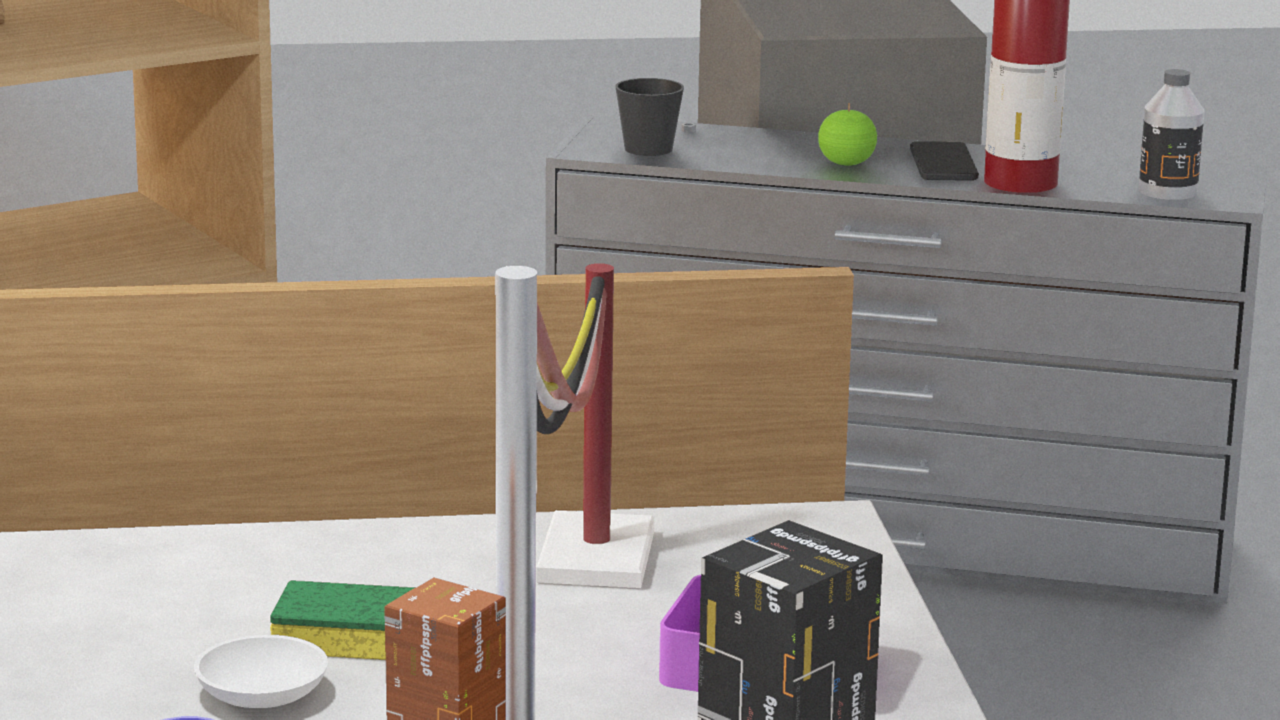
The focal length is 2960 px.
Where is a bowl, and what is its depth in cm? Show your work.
Location: (260, 670)
Edge pixels: (195, 671), (325, 671)
Size in pixels = 325 - 195 = 130 px
Actual size ~ 7.9 cm
Depth = focal length * actual size / size in pixels = 2960 * 7.9 / 130 = 179.9 cm
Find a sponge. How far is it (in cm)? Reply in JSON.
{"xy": [336, 616], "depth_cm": 186.8}
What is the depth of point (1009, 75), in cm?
345.7
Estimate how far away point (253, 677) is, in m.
1.836
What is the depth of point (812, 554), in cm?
154.7
